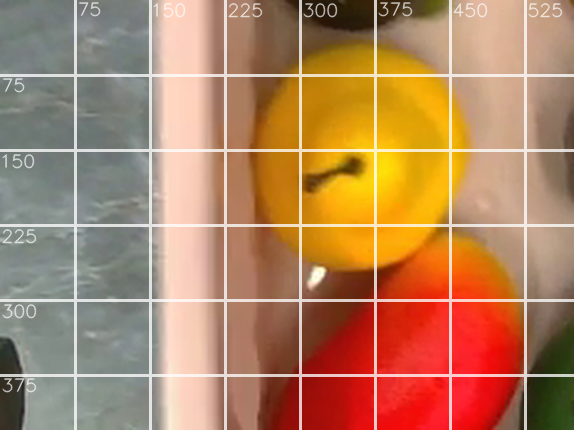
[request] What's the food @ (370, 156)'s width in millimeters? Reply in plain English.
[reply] The food @ (370, 156) has a width of 70 millimeters.
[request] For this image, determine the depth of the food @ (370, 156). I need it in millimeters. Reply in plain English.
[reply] The food @ (370, 156) is at a depth of 284 millimeters.
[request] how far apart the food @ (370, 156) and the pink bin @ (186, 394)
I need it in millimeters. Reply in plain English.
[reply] The food @ (370, 156) and the pink bin @ (186, 394) sit about 99 millimeters from each other.
